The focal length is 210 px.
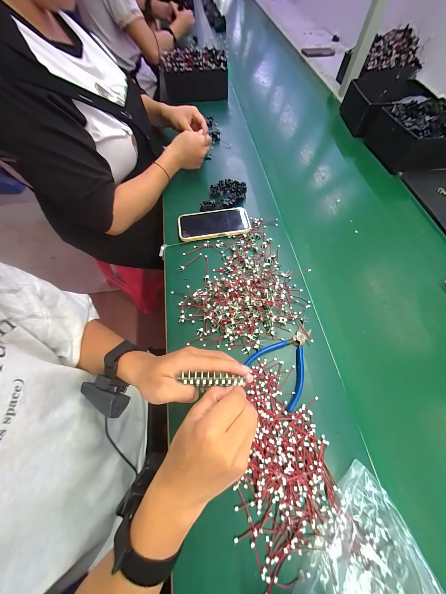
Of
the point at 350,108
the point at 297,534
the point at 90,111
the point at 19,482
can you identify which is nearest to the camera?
the point at 19,482

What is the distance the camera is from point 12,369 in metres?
0.214

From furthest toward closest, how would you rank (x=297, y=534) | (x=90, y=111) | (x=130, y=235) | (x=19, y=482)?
(x=130, y=235), (x=90, y=111), (x=297, y=534), (x=19, y=482)

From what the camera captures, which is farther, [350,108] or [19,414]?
[350,108]

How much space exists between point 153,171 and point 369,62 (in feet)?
3.228

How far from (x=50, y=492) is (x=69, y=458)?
0.119 feet

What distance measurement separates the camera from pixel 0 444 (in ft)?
0.629

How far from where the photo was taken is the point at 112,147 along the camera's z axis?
19.07 inches

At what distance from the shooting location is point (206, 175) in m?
0.626

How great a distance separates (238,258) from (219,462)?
0.367m

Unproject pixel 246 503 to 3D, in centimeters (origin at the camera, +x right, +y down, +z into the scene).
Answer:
(3.2, 28.3, 28.8)

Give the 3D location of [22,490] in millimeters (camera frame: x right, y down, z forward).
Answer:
(-194, 187, 203)

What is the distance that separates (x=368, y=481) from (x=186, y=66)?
3.945 ft

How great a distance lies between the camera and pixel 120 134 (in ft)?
1.580

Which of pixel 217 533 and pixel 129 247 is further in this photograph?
pixel 129 247

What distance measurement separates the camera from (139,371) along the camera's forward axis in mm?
269

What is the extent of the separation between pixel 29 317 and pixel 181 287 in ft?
0.802

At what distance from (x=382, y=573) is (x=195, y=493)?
0.274 metres

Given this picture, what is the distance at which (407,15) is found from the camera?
0.820 m

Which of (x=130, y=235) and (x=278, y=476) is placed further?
(x=130, y=235)

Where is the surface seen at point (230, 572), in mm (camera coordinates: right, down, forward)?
(9, 345, 263)

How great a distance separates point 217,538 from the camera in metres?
0.275

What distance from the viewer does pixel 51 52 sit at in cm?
42.7
